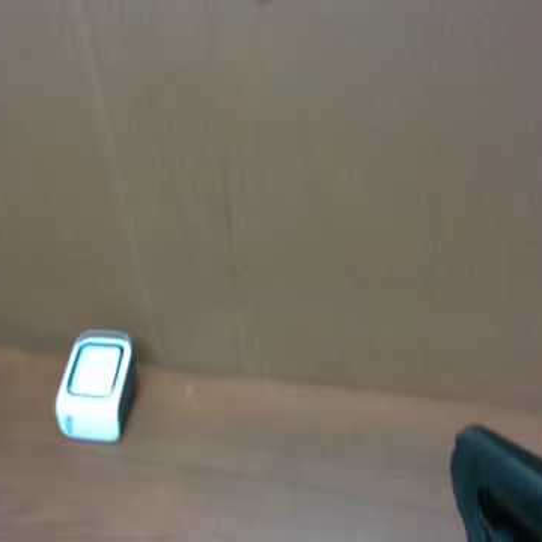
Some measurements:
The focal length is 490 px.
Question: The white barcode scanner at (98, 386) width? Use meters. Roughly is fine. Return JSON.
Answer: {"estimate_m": 0.10}

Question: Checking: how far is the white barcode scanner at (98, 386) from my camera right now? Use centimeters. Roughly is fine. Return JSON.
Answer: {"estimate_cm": 67}

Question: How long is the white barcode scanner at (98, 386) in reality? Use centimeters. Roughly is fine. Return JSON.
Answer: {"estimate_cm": 15}

